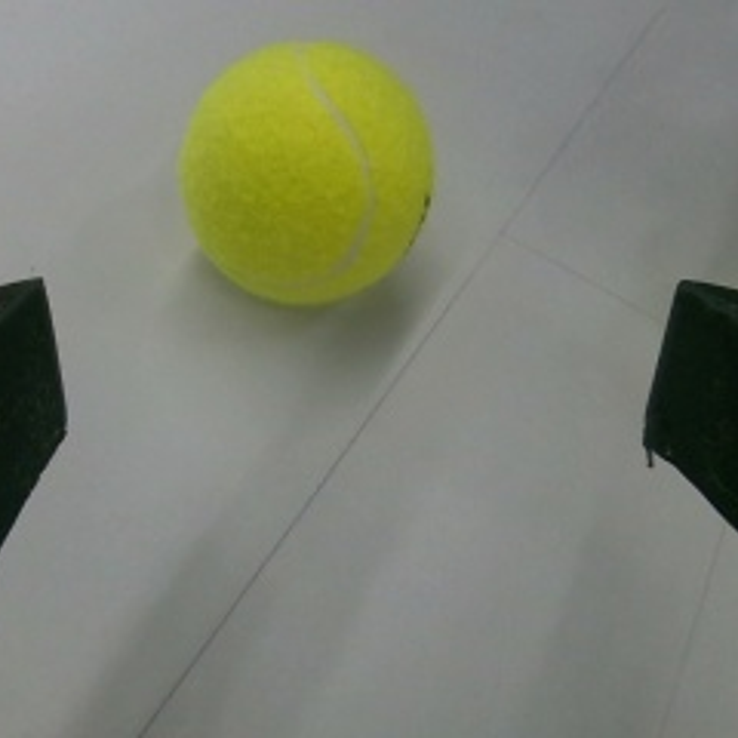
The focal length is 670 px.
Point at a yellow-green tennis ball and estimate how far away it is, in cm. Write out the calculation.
Position in the image: (305, 146)
Edges: (305, 44), (305, 302)
Apparent span = 302 - 44 = 258 px
Real span ≈ 6.0 cm
Distance = focal length × real span / apparent span = 670 × 6.0 / 258 = 15.6 cm
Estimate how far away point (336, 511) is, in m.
0.163
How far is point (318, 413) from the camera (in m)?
0.178
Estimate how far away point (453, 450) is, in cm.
17.7
